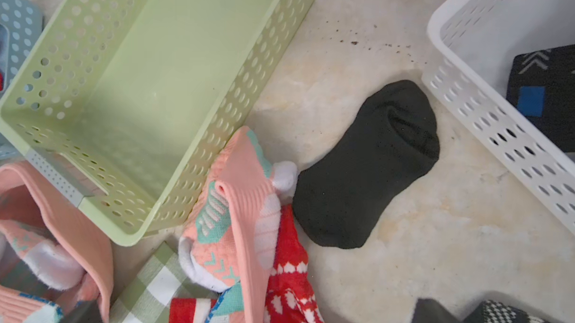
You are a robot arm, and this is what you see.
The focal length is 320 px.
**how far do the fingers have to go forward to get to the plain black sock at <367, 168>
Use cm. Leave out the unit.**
17.0

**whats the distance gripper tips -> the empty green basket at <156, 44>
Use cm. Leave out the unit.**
33.2

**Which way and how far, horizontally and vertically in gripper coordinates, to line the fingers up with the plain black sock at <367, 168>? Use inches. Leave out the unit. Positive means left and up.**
-3.6, -2.7

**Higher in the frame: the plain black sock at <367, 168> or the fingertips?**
the plain black sock at <367, 168>

